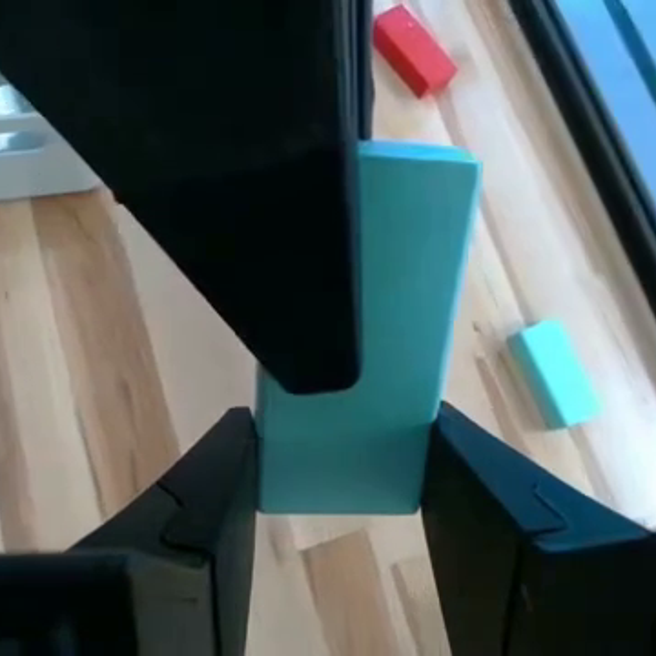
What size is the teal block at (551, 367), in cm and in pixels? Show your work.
True size ≈ 6.1 cm
Endpoints: (531, 326), (578, 423)
Apparent size = √((578 − 531)² + (423 − 326)²) = 108 px
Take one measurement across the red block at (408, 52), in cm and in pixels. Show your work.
True size ≈ 3.4 cm
Endpoints: (392, 67), (431, 34)
Apparent size = √((431 − 392)² + (67 − 34)²) = 51 px
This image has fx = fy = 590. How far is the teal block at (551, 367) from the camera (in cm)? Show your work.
Depth = focal length × true size / apparent size = 590 × 6.1 / 108 = 33.3 cm
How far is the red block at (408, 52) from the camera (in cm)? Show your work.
Depth = focal length × true size / apparent size = 590 × 3.4 / 51 = 39.3 cm
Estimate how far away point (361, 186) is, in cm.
8.0
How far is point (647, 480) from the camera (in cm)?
35.5
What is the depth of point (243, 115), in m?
0.061
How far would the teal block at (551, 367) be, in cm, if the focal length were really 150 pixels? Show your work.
Depth = focal length × true size / apparent size = 150 × 6.1 / 108 = 8.5 cm
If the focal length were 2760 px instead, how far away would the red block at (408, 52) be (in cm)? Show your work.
Depth = focal length × true size / apparent size = 2760 × 3.4 / 51 = 184.0 cm
